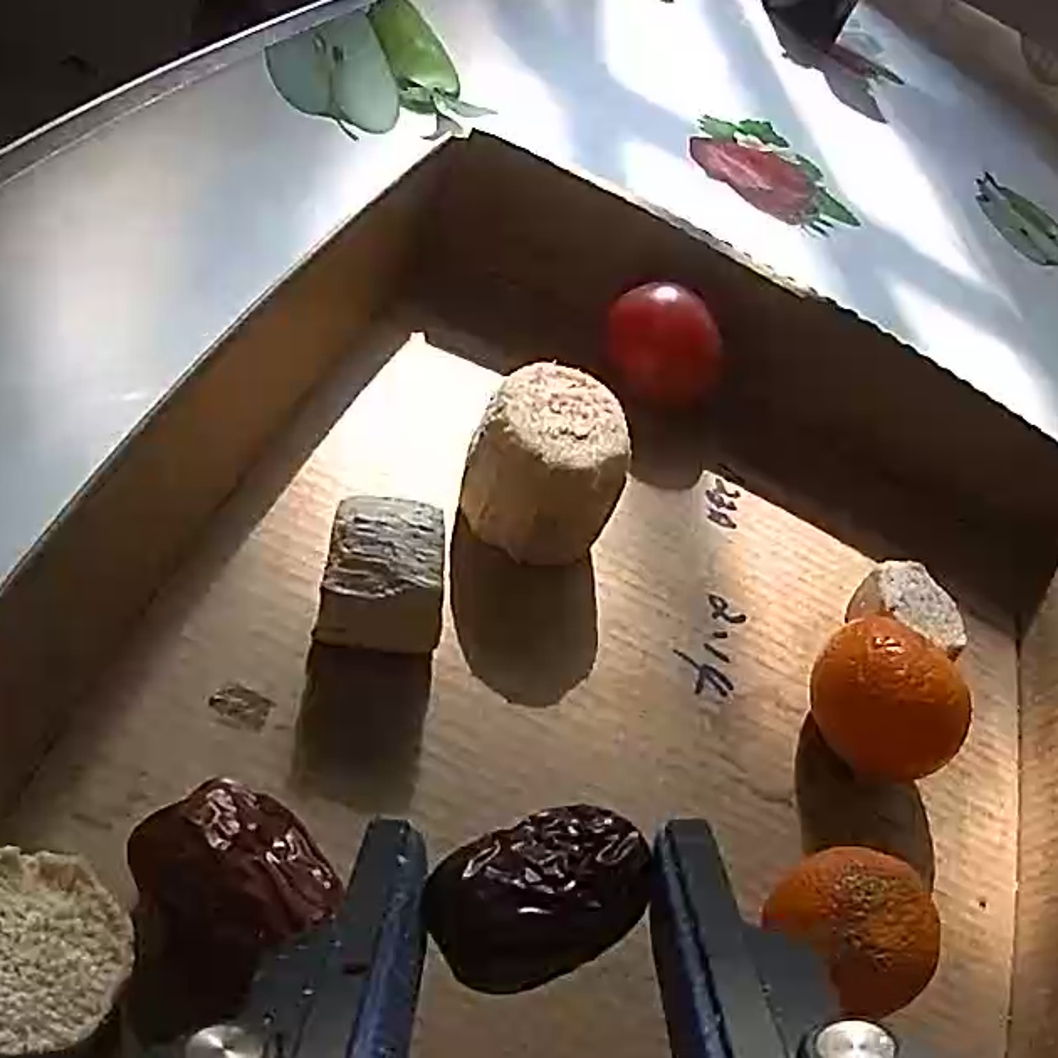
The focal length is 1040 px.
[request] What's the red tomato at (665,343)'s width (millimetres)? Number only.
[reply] 29
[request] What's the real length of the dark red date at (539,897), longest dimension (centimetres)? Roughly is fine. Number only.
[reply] 3
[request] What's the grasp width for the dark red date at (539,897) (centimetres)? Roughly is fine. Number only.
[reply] 2
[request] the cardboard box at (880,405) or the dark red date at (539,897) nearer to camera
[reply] dark red date
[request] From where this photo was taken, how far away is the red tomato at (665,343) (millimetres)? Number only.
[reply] 246
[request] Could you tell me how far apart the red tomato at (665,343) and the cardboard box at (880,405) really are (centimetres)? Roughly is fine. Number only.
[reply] 7
